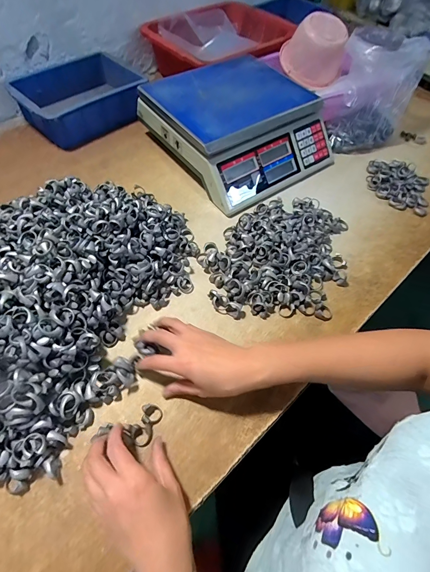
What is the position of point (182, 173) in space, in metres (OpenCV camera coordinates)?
(-0.064, -0.219, 0.621)

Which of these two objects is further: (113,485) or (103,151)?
(103,151)

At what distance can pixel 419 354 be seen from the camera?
0.343m

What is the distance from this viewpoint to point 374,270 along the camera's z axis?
52.2cm

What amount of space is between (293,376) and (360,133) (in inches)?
23.55

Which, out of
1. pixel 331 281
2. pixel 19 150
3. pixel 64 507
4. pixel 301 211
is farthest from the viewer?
pixel 19 150

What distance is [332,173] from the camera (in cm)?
64.7

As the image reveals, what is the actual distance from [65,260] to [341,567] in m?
0.390

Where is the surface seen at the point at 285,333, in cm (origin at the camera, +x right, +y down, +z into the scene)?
(9.9, 6.8, 44.8)

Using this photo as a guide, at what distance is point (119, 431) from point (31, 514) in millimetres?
119

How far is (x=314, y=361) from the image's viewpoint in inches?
13.83

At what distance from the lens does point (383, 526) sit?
0.652 feet

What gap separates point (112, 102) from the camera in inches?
25.32

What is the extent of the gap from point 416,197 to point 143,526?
26.93 inches

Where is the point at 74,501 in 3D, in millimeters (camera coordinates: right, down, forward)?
(-145, 222, 328)

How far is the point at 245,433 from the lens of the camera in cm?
37.1

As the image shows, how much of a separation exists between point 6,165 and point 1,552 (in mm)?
604

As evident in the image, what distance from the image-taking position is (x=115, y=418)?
0.372m

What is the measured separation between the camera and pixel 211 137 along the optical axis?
0.514 metres

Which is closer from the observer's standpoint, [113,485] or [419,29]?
[113,485]

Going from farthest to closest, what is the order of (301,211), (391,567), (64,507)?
(301,211)
(64,507)
(391,567)

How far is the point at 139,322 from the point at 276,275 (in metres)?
0.212

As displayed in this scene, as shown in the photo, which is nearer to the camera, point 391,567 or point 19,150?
point 391,567
